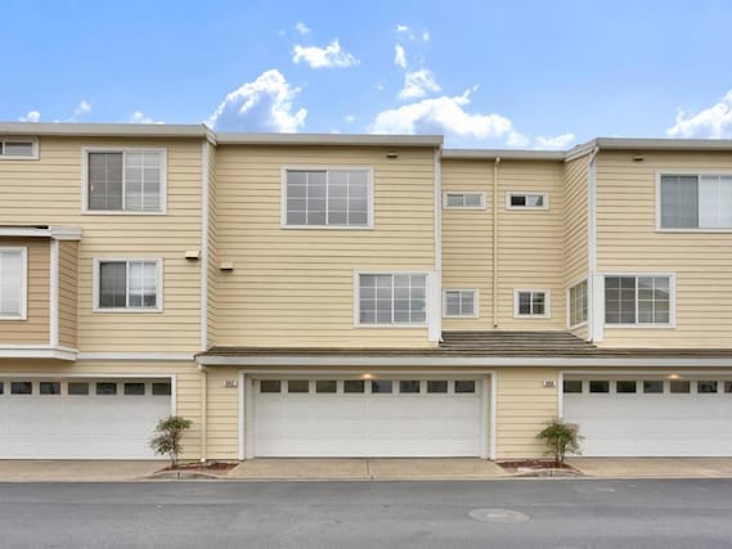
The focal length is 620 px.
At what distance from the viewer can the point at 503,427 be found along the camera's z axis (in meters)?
13.5

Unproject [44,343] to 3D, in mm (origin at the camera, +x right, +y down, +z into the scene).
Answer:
(-6512, 1406, 12579)

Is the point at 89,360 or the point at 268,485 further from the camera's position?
the point at 89,360

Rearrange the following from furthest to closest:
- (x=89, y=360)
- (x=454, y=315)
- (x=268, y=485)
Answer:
(x=454, y=315) → (x=89, y=360) → (x=268, y=485)

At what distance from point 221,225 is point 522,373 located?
7639 mm

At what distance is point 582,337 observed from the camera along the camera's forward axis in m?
14.9

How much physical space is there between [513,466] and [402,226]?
580cm

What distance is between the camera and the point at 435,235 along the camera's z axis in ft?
47.7

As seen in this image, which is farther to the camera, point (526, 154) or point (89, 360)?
point (526, 154)

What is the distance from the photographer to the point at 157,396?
1392cm

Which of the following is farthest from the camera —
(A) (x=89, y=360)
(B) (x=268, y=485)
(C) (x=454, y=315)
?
(C) (x=454, y=315)

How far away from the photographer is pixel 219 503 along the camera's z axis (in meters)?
9.68

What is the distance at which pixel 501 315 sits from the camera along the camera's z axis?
1605 centimetres

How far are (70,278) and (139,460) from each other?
4.26 m

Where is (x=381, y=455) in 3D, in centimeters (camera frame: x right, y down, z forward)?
(35, 406, 1387)

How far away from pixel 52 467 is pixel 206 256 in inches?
211

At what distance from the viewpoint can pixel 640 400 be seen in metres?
14.0

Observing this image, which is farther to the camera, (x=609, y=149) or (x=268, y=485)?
(x=609, y=149)

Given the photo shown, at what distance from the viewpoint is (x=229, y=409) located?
44.3 ft

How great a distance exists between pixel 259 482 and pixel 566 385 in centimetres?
719

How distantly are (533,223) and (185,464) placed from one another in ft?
33.7

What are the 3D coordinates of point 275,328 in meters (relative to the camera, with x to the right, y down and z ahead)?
(-2.07, 1.24, 14.27)

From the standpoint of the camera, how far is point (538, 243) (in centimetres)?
1622
